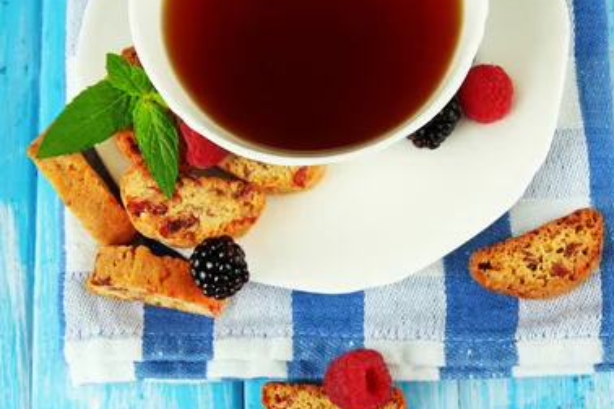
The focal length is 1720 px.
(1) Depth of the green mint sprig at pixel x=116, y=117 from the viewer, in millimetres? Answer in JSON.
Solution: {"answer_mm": 516}
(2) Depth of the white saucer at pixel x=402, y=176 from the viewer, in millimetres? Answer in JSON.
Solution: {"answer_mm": 525}
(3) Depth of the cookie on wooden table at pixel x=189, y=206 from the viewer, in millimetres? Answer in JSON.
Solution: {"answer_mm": 522}
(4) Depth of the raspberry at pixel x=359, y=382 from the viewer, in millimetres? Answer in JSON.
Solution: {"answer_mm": 547}
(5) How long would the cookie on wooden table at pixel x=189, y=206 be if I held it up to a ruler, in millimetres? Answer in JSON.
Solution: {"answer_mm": 42}
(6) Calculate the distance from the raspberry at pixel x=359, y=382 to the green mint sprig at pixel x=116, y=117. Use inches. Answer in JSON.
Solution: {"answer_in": 4.5}
